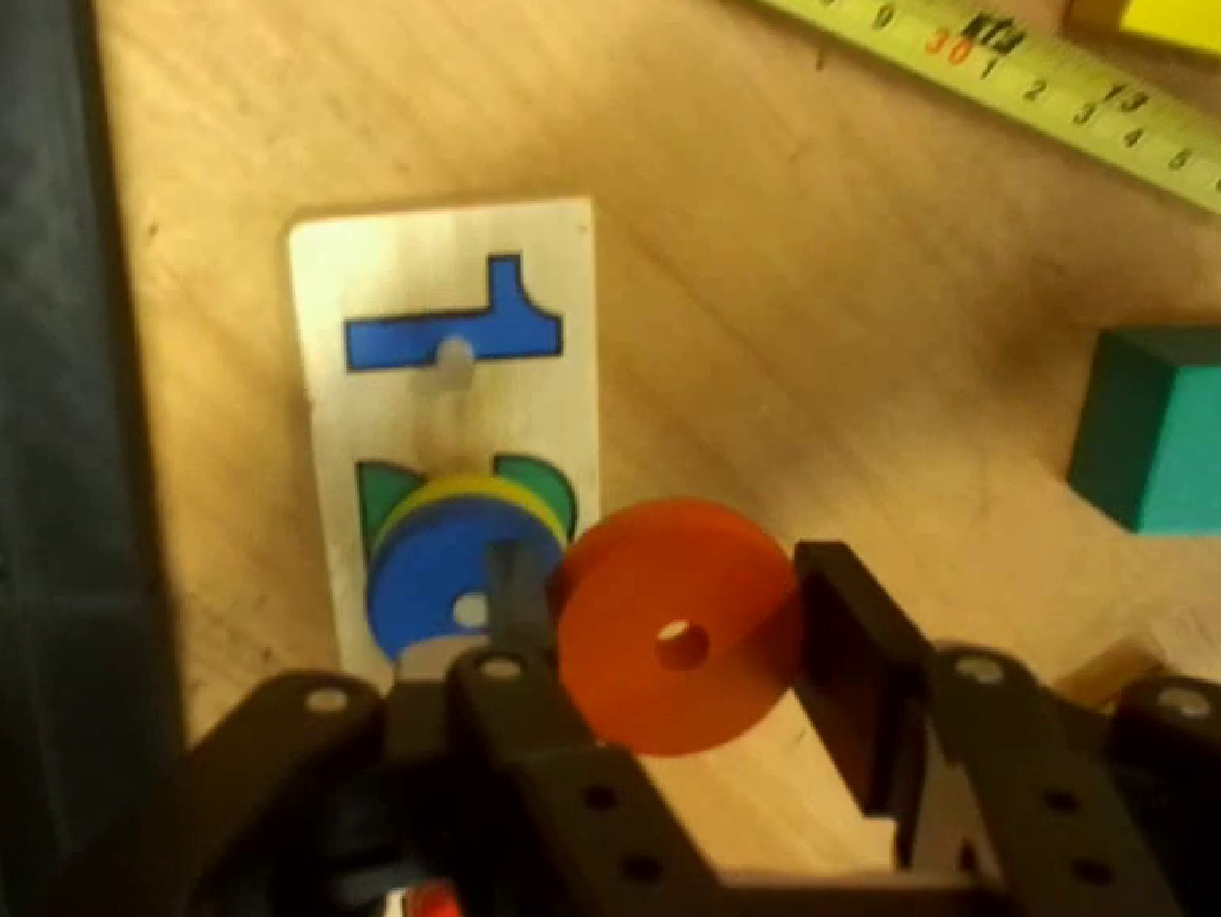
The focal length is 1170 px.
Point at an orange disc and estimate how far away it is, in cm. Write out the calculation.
Position in the image: (679, 621)
Edges: (666, 501), (691, 753)
Size in pixels = √((691 − 666)² + (753 − 501)²) = 253 px
True size ≈ 3.8 cm
Distance from the camera = focal length × true size ÷ size in pixels = 1170 × 3.8 ÷ 253 = 17.6 cm
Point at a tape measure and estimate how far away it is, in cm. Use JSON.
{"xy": [984, 39], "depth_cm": 19.5}
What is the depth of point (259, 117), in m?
0.203
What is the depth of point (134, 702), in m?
0.229
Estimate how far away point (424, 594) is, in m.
0.208
